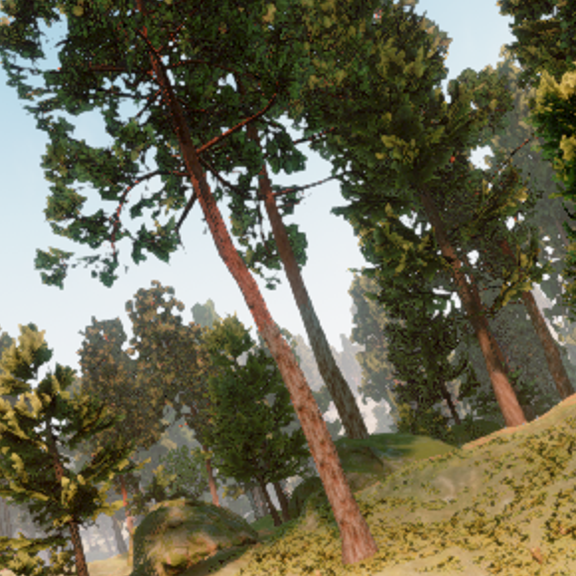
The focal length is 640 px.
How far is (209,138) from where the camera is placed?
4368cm

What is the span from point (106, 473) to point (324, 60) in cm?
3443

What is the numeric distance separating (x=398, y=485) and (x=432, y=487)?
2.27 m

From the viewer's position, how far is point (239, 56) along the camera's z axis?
3817 cm

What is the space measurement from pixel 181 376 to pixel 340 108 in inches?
1366

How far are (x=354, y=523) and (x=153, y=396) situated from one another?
42330 mm

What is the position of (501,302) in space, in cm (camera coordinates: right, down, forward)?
(1635, 127, 4791)

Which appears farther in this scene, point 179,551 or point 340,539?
point 179,551

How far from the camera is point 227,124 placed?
38053 millimetres

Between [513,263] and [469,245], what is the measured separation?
4.69 m

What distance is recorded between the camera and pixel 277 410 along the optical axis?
52.7m

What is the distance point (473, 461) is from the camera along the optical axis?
114 ft

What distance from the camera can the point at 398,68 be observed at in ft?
176

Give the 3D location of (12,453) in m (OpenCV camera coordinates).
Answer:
(-14.37, 8.81, 33.20)

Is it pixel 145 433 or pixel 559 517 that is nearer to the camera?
pixel 559 517

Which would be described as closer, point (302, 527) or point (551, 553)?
point (551, 553)

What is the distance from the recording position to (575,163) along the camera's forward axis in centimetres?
1123

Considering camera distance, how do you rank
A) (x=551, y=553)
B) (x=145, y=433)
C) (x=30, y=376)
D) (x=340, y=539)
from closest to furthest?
1. (x=551, y=553)
2. (x=340, y=539)
3. (x=30, y=376)
4. (x=145, y=433)

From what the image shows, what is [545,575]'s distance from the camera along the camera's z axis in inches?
936

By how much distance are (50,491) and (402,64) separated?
41.5 m

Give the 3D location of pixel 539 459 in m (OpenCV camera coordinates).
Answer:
(13.29, 9.10, 32.33)

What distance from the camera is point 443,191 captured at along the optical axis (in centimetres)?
5653

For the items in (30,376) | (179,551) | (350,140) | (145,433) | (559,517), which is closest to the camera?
(559,517)
